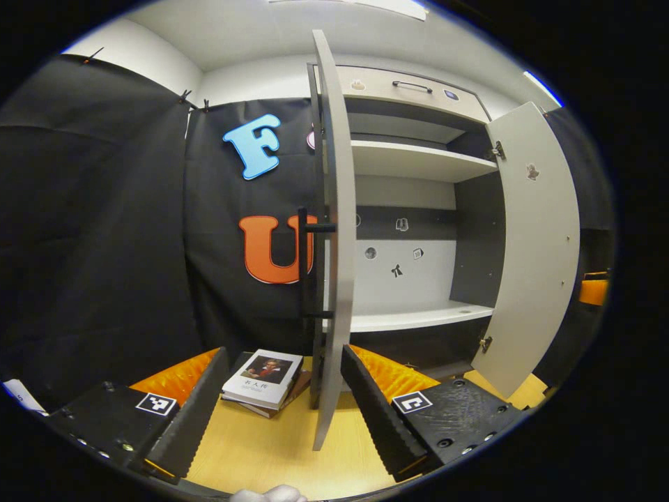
Prompt: depth of the book located at (263,379)
Report lengths in centimetres.
Response: The camera sees the book located at (263,379) at a depth of 50.8 centimeters.

Prompt: Please compute the straight-line distance between the book located at (263,379) and point (313,208). Report lengths in centimetres.
Response: The distance of the book located at (263,379) from point (313,208) is about 72.2 centimeters.

Prompt: How far away does point (320,172) sit from the point where this was shot, in centimetres?
Response: The range from the camera to point (320,172) is 40.8 centimeters.

Prompt: Of point (313,208) and point (283,364), which has the smaller depth?
Response: Of point (313,208) and point (283,364), the camera is closer to point (283,364).

Prompt: How distant is point (283,364) from point (443,298), in centimetres?
Response: distance from point (443,298) to point (283,364) is roughly 63.6 centimeters

Prompt: How far does the camera sit from point (443,298), in centimetres?
Response: The scene depth at point (443,298) is 78.1 centimeters.

Prompt: At what distance from the camera does point (172,104) appear, in centimetres?
Response: The z-distance from the camera to point (172,104) is 56.1 centimeters.

